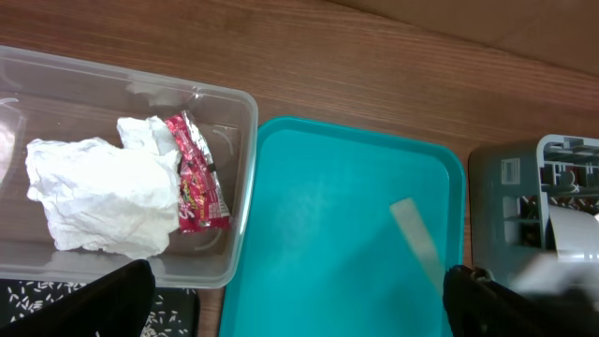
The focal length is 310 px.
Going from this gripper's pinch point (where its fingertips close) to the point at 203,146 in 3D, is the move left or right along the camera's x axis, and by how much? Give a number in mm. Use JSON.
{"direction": "left", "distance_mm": 108}

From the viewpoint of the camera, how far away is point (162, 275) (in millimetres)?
275

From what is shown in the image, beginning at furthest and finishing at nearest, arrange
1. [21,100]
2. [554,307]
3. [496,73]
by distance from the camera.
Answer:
[496,73] → [21,100] → [554,307]

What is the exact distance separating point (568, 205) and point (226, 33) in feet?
1.866

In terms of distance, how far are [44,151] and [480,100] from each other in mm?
586

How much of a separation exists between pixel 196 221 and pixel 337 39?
0.314 meters

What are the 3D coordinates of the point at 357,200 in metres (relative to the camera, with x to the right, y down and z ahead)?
(0.076, 0.042, 0.406)

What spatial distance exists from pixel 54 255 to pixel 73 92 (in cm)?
17.0

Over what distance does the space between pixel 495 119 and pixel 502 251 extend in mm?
209

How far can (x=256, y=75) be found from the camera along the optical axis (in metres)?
0.405

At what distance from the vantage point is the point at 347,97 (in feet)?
1.402

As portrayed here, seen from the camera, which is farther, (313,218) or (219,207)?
(313,218)

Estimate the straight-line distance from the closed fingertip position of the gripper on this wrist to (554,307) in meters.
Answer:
0.178

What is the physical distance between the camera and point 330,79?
0.426 m

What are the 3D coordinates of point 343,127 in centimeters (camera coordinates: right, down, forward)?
(5.8, -5.5, 40.5)

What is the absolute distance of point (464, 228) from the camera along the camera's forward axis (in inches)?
17.13

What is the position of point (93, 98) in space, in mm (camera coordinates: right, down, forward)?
(-232, -79, 337)

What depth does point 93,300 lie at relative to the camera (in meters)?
0.068

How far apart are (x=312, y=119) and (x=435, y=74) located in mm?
213

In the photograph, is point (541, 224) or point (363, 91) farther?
point (363, 91)

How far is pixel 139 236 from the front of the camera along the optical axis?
32.8cm

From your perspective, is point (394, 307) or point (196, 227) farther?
point (394, 307)

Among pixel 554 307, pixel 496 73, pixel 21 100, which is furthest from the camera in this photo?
pixel 496 73

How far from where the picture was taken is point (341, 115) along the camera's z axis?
42.1 cm

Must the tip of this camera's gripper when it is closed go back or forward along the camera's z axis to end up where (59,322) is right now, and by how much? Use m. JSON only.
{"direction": "back", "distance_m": 0.036}

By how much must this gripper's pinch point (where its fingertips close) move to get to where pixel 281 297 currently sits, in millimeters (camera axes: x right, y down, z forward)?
(-22, 122, 274)

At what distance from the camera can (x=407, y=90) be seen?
44.9cm
